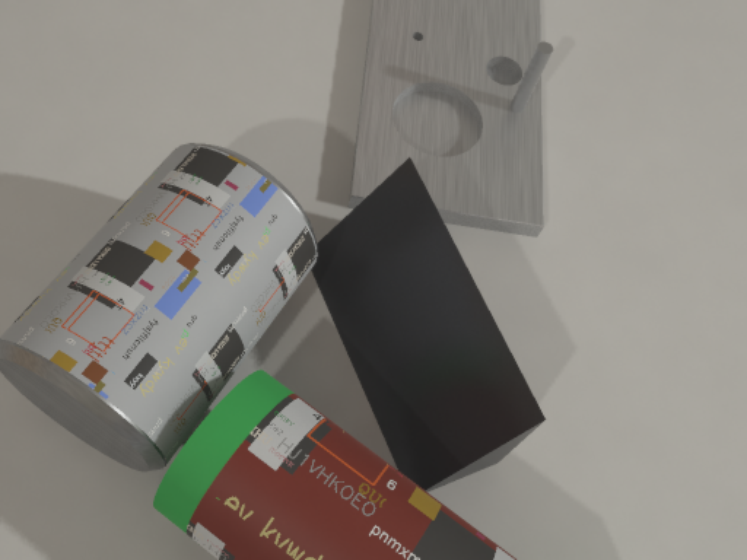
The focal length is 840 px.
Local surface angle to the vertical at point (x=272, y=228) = 52°
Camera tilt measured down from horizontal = 62°
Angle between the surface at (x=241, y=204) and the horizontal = 15°
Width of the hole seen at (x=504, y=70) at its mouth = 0.8 inches
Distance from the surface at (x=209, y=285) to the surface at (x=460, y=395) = 4.2 inches
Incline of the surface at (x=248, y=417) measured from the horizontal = 13°
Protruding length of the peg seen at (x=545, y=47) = 1.7 inches
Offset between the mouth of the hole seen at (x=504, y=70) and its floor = 0.4 inches
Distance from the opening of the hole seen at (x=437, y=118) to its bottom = 0.3 inches
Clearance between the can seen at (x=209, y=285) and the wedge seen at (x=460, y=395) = 0.6 inches
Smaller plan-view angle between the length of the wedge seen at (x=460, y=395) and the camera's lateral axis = 67°
